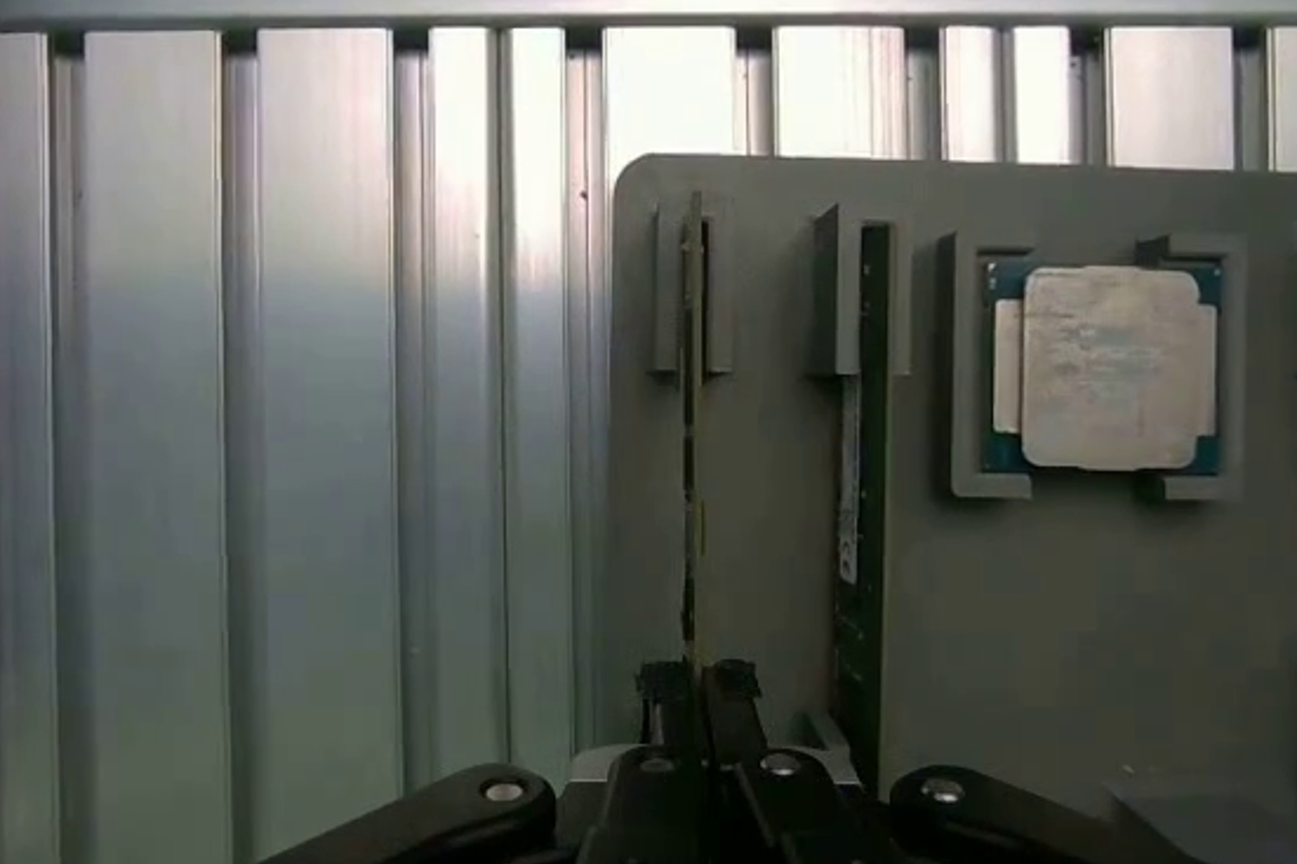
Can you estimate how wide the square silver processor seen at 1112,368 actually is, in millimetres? That'd be about 42 mm.
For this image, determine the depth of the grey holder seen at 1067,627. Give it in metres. 0.209 m or so.
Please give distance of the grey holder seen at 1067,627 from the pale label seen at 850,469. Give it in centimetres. That's roughly 6.5 cm.
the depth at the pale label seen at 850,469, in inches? Estimated at 7.7 in.
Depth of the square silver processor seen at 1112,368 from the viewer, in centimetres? The camera is 19.6 cm from the square silver processor seen at 1112,368.
